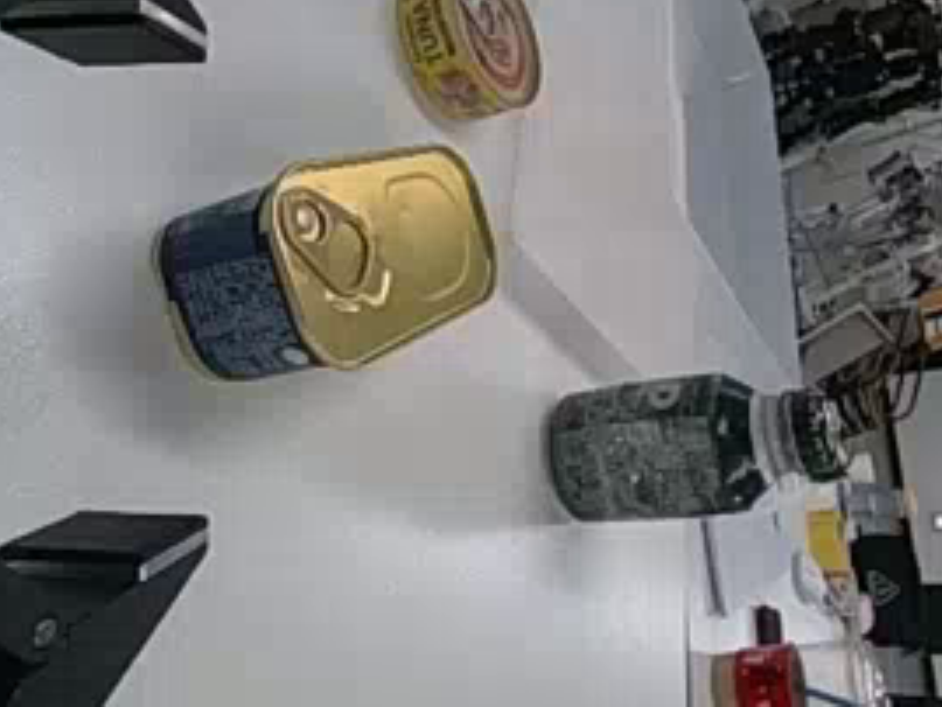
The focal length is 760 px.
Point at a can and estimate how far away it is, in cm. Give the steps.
Location: (330, 264)
Edges: (295, 165), (361, 364)
Apparent size = √((361 - 295)² + (364 - 165)²) = 210 px
Real size ≈ 5.5 cm
Depth = focal length × real size / apparent size = 760 × 5.5 / 210 = 19.9 cm
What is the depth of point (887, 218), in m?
4.19
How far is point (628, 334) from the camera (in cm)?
46.5
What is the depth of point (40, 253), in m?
0.18
